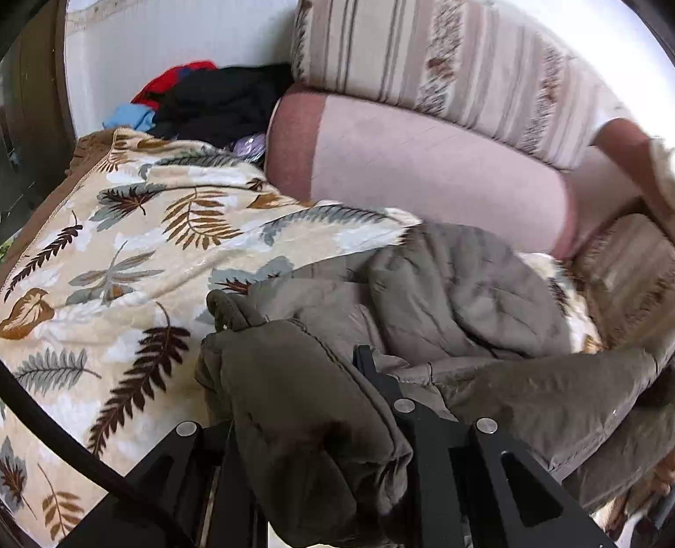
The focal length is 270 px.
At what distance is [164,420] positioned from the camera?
21.0cm

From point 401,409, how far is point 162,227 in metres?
0.434

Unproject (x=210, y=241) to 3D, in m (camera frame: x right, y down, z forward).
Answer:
(-0.192, -0.050, 0.374)

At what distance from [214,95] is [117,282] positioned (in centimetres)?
45.2

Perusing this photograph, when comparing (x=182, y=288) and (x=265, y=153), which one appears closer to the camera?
(x=182, y=288)

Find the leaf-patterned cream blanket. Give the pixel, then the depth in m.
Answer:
(118, 272), 0.302 m

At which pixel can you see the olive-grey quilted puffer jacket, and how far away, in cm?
(460, 299), 25.1 cm

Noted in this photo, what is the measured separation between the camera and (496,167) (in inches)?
18.40

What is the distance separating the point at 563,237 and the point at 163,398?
0.873 meters

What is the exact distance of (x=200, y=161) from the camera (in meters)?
0.446

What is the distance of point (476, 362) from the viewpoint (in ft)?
0.748

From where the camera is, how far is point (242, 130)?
19.50 inches

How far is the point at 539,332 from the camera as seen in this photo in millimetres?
251

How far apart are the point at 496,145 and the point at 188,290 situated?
2.110 feet

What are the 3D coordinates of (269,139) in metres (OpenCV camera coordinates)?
(-0.137, -0.273, 0.487)

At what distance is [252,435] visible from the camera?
6.7cm

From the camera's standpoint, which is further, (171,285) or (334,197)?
(334,197)

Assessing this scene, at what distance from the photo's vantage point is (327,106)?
17.12 inches

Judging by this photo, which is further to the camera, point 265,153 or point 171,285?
point 265,153
